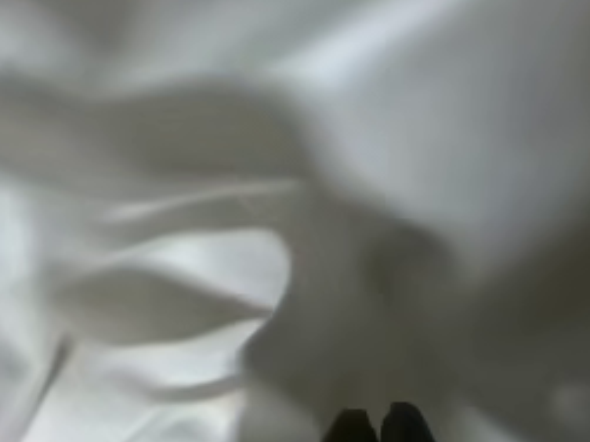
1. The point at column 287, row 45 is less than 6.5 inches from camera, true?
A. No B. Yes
B. Yes
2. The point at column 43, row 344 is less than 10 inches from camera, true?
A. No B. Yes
B. Yes
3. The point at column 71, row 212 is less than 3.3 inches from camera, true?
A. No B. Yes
A. No
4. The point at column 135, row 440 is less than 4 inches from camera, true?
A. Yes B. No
B. No
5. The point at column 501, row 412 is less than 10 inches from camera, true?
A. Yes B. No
A. Yes
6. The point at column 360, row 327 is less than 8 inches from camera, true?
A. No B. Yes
B. Yes
